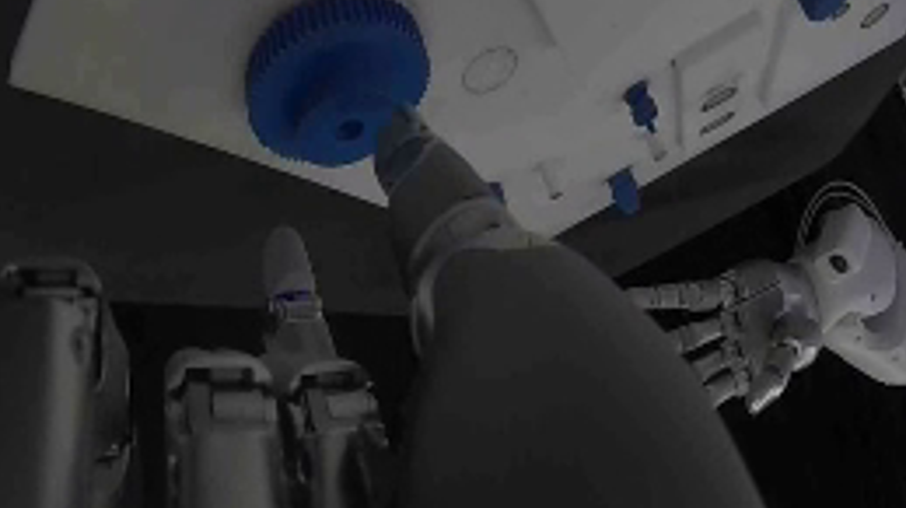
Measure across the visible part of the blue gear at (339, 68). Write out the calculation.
Real size ≈ 5.6 cm
Endpoints: (269, 145), (400, 4)
Apparent size = sqrt((400 - 269)^2 + (145 - 4)^2) = 192 px
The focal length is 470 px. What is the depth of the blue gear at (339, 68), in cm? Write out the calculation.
Distance = focal length * real size / apparent size = 470 * 5.6 / 192 = 13.7 cm
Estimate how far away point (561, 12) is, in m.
0.14
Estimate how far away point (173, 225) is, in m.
0.20
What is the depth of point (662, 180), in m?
0.37
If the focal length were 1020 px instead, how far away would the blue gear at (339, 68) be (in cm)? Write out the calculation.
Distance = focal length * real size / apparent size = 1020 * 5.6 / 192 = 29.8 cm
